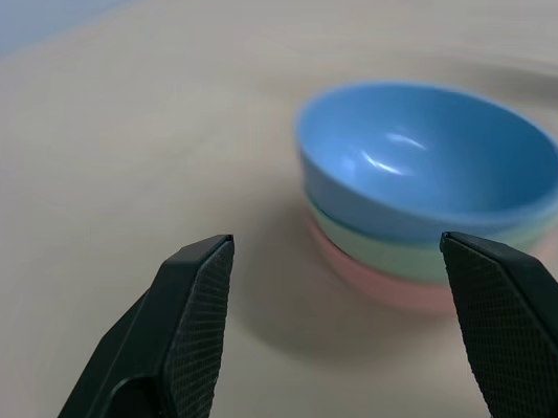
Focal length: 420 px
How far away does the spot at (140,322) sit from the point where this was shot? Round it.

approximately 0.07m

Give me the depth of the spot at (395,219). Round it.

approximately 0.17m

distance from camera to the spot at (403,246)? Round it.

approximately 0.18m

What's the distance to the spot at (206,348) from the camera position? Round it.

approximately 0.08m

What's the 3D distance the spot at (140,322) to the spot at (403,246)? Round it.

approximately 0.14m

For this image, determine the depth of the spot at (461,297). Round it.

approximately 0.09m

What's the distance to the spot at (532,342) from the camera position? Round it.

approximately 0.06m

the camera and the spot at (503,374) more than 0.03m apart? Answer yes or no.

yes

